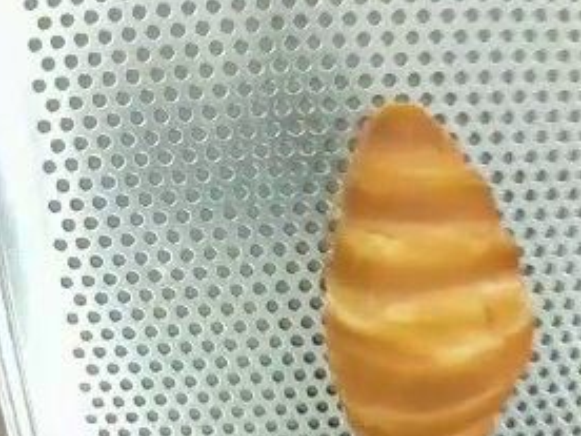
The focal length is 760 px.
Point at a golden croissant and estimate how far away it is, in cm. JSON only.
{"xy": [430, 323], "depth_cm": 22.2}
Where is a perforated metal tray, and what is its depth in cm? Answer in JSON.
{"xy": [167, 53], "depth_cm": 24.3}
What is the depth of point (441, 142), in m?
0.228
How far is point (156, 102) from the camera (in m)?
0.245
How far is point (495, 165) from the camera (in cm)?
25.5
